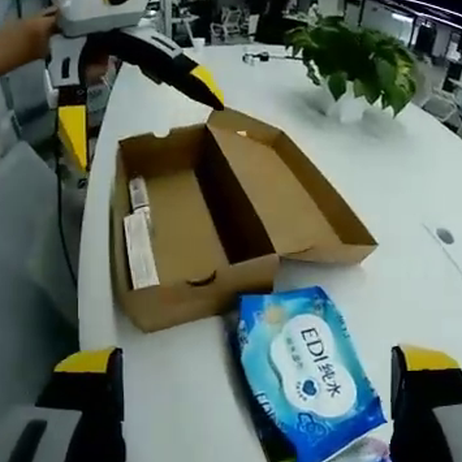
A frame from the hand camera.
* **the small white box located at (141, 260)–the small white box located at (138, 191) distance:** 16cm
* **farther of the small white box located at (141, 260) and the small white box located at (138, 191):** the small white box located at (138, 191)
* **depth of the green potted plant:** 54cm
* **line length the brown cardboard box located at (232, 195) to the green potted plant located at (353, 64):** 47cm
